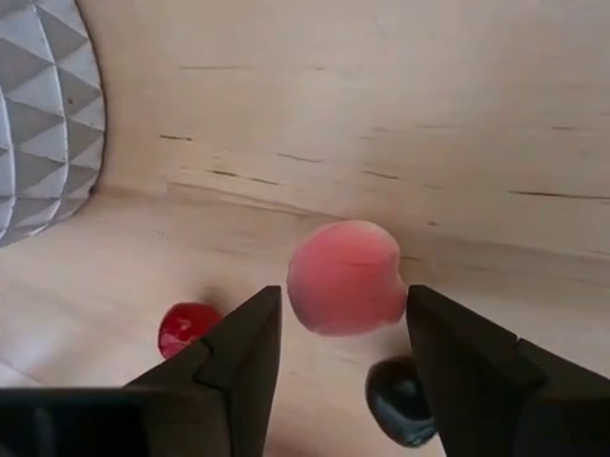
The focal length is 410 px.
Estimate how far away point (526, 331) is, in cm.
11.0
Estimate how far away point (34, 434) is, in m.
0.035
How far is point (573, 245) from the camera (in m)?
0.098
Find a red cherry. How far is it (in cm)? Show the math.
Location: (192, 317)
Edges: (157, 342), (208, 306)
Size in pixels = √((208 − 157)² + (342 − 306)²) = 62 px
True size ≈ 2.2 cm
Depth = focal length × true size ÷ size in pixels = 410 × 2.2 ÷ 62 = 14.5 cm
